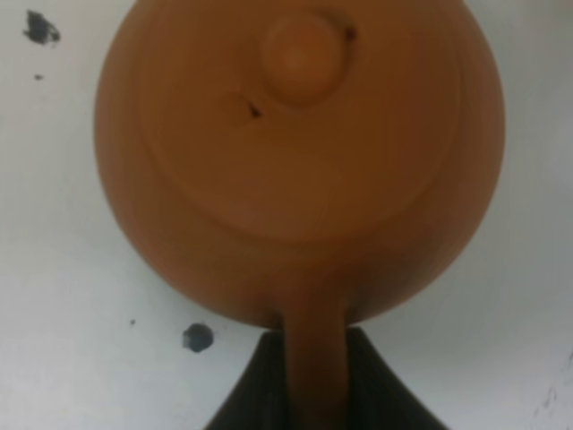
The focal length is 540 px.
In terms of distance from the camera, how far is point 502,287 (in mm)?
167

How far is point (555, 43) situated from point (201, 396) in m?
0.151

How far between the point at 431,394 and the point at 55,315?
0.115 metres

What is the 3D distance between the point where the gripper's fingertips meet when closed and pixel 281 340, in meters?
0.013

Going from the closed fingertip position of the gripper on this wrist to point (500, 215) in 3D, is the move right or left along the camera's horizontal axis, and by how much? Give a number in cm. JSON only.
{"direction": "right", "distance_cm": 6.2}

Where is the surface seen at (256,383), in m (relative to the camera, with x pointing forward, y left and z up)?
(0.093, 0.006, -0.029)

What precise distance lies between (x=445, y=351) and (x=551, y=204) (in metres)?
0.055

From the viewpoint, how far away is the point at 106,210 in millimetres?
162

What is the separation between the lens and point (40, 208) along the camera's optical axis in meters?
0.162

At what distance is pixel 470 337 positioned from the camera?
16.7cm

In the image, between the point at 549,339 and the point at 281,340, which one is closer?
the point at 281,340

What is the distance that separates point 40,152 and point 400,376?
0.126 metres

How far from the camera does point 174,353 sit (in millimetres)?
163

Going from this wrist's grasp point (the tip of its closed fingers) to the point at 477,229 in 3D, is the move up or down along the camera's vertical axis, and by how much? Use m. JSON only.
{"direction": "up", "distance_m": 0.026}

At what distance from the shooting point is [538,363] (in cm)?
16.7

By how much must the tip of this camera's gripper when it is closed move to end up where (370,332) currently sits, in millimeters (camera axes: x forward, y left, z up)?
(46, -22, -6)

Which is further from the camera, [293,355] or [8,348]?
[8,348]

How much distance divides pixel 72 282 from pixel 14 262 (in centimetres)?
1.8

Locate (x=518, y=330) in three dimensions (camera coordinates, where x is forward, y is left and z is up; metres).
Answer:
(0.167, -0.070, -0.035)

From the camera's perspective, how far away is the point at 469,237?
0.539 ft

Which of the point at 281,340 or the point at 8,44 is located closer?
the point at 281,340

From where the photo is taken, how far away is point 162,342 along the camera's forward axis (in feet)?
0.536

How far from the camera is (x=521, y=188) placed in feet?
0.549

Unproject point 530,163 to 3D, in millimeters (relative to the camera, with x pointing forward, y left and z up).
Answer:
(167, -73, 16)

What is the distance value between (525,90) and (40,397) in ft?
0.562
